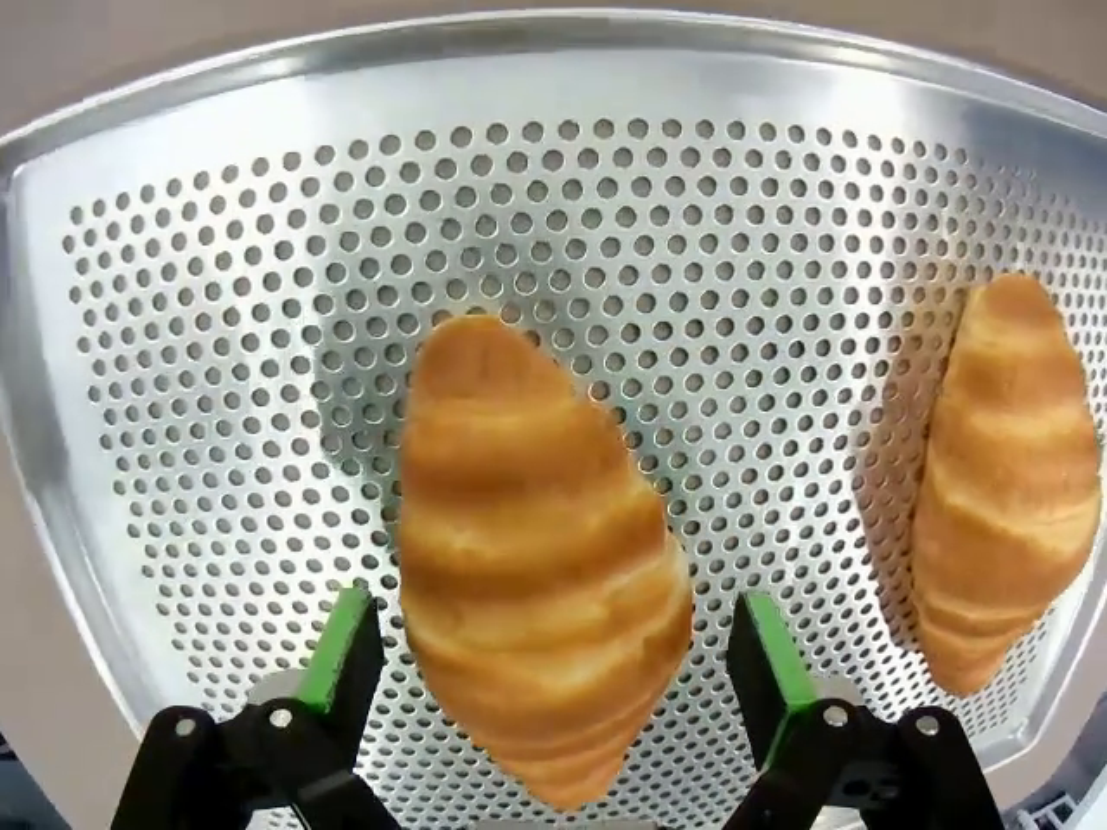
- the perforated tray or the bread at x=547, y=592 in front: The bread
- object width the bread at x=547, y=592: 64 mm
